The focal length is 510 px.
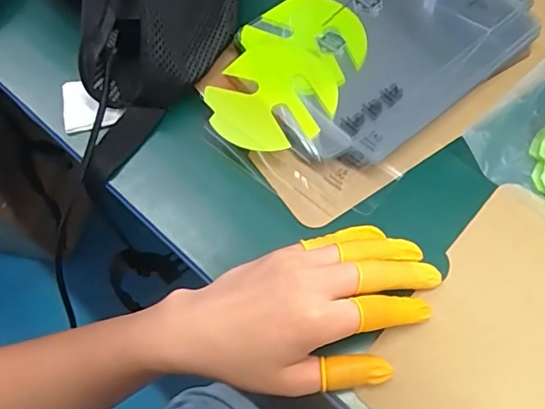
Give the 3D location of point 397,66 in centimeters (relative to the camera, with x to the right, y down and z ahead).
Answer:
(9.6, -10.5, 38.0)

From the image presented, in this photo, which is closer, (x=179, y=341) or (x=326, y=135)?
(x=179, y=341)

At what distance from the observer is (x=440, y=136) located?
1.217 feet

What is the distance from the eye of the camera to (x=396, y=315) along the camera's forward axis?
29.6 cm

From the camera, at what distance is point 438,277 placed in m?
0.322

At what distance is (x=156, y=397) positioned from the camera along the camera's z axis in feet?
1.721

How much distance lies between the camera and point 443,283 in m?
0.326

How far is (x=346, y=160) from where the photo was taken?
35.2cm

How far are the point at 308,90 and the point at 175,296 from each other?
176 millimetres

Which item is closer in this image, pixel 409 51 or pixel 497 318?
pixel 497 318

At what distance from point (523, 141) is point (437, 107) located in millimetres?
70

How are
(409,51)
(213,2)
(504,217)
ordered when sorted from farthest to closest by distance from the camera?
(213,2) → (409,51) → (504,217)

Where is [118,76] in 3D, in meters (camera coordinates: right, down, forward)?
(-0.133, -0.112, 0.451)

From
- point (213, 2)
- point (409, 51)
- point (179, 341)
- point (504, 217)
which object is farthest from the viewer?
point (213, 2)

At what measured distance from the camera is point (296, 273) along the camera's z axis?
0.294 metres

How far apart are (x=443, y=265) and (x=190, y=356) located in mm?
172

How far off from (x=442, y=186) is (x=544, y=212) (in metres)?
0.071

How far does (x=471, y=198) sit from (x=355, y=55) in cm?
14.2

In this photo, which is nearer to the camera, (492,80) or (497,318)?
(497,318)

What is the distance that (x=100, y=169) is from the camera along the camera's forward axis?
0.390 metres

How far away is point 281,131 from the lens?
0.363 meters

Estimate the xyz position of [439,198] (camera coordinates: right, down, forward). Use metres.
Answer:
(0.120, -0.004, 0.354)

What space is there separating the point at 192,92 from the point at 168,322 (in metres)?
0.187
